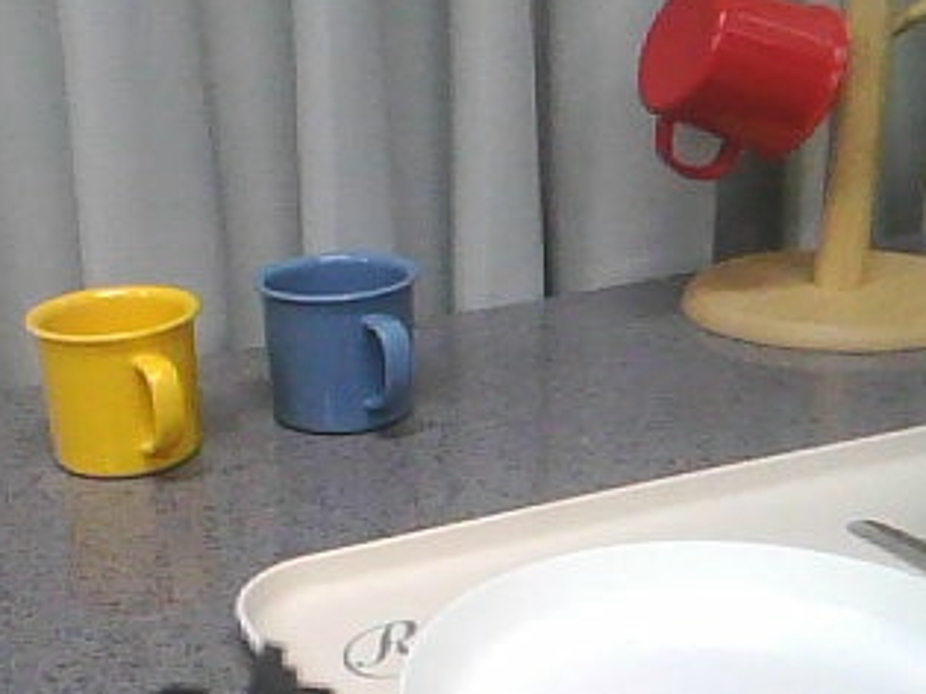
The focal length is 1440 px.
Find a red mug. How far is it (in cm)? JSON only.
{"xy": [742, 63], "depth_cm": 66.9}
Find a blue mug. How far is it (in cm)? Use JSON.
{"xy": [339, 307], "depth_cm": 63.4}
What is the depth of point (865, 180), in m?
0.737
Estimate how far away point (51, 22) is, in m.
0.719
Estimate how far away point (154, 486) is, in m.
0.625
